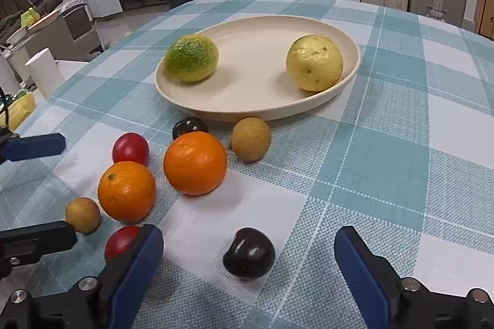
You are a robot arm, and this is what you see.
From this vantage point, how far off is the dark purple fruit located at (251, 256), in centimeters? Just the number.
12.4
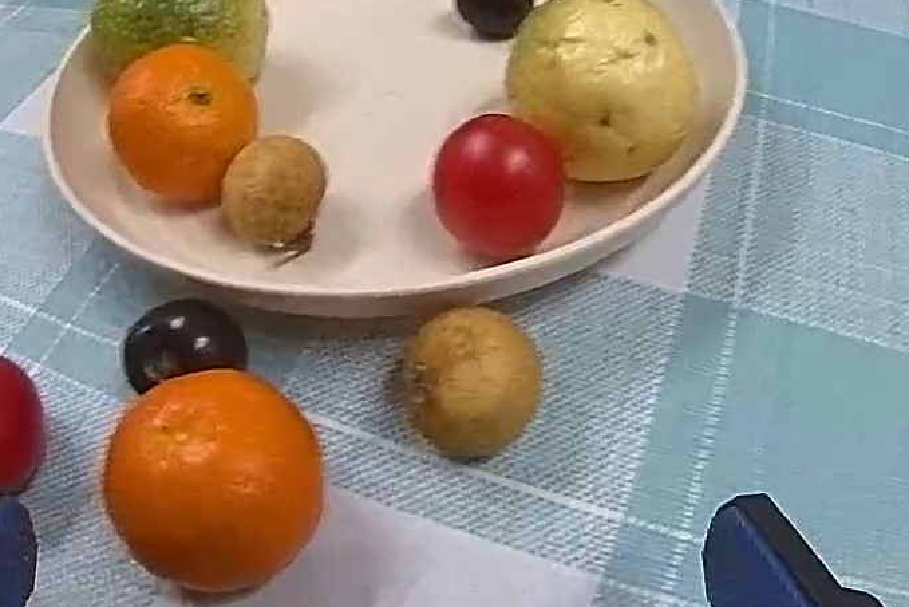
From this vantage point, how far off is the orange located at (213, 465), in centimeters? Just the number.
13.6
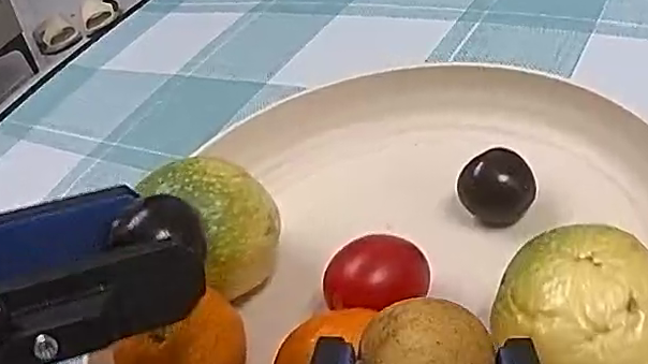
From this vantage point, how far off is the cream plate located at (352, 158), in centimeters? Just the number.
26.9
